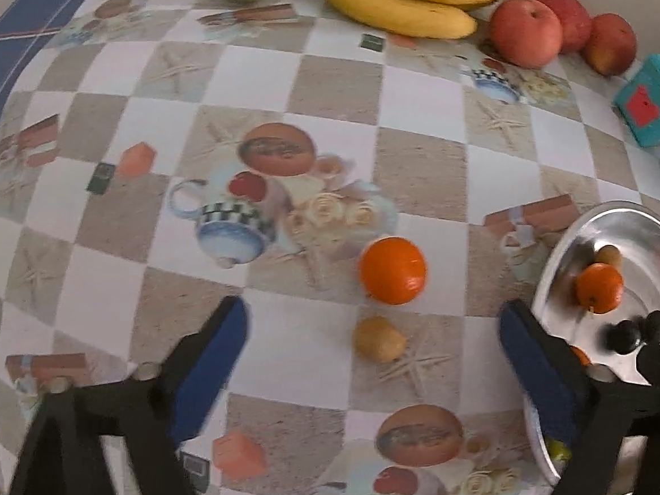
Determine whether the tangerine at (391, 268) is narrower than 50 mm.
yes
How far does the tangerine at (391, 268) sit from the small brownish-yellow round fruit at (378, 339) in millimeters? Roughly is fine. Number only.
37
